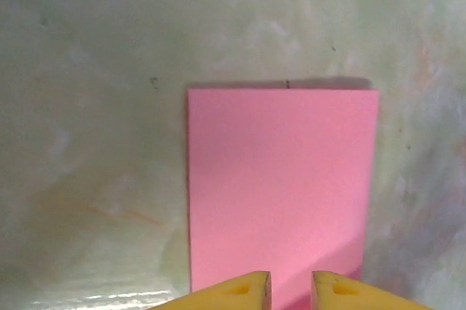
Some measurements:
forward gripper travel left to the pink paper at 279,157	0.055 m.
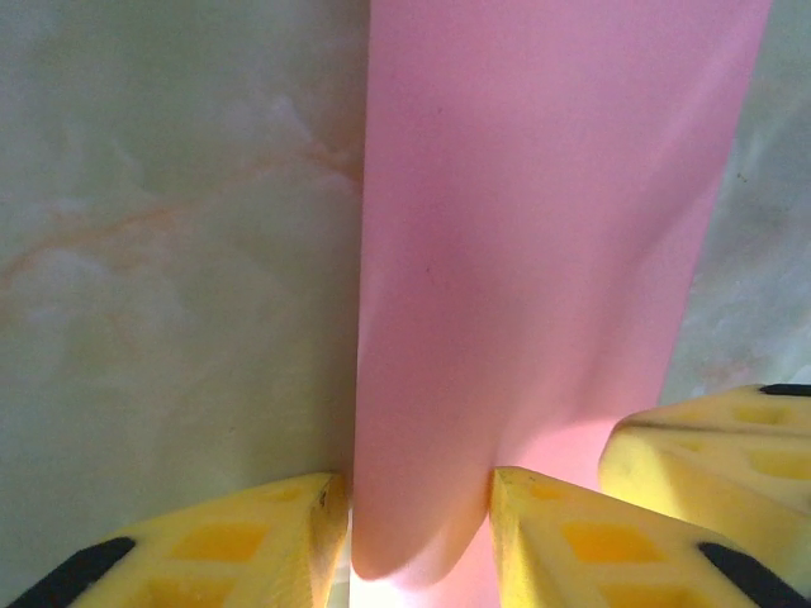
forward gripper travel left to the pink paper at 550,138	0.020 m.
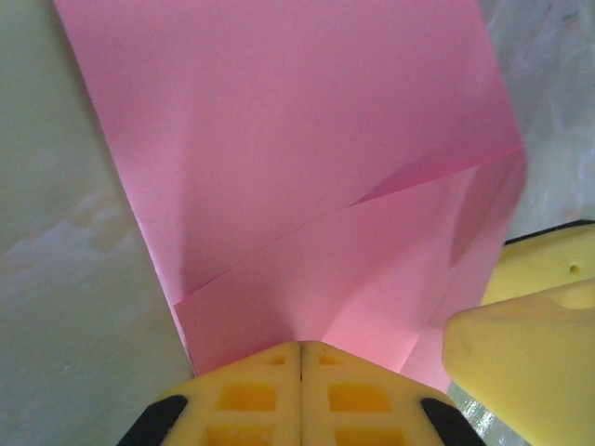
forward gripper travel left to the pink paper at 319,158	0.018 m.
